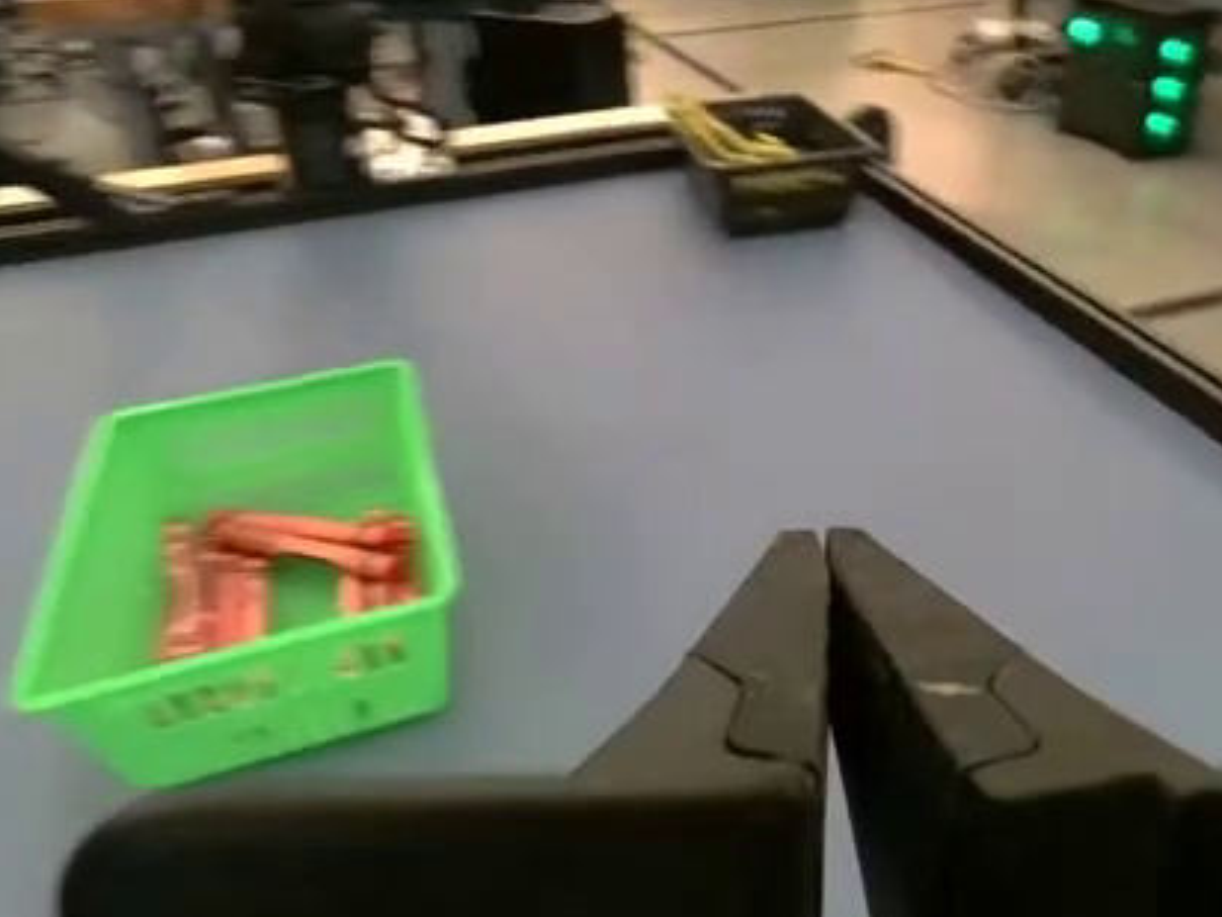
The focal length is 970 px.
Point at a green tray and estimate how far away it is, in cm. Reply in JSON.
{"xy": [309, 443], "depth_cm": 37.9}
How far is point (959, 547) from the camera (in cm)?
37.2
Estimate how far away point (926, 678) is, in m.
0.07
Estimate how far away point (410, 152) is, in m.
0.72
